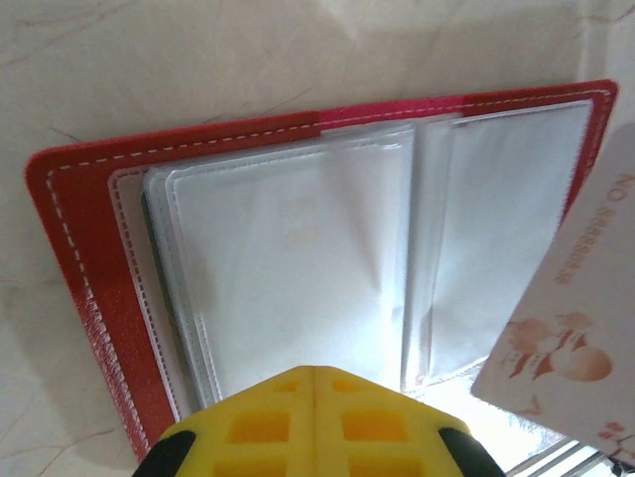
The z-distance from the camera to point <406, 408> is 6.9 cm.
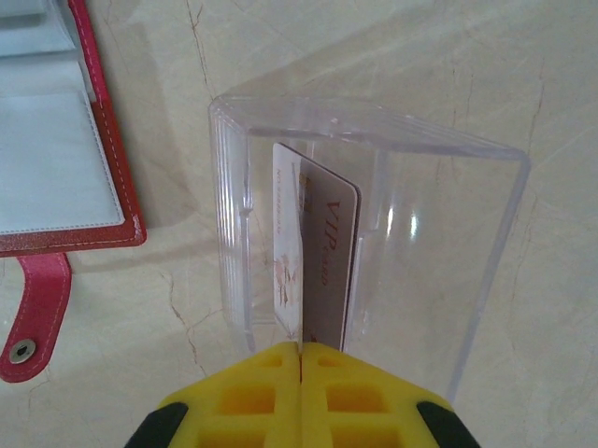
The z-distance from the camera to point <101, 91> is 12.9 cm.
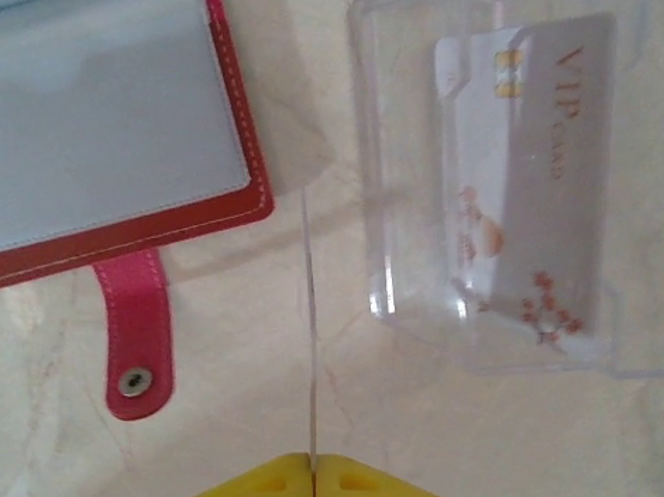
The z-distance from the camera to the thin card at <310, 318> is 19.3 cm.
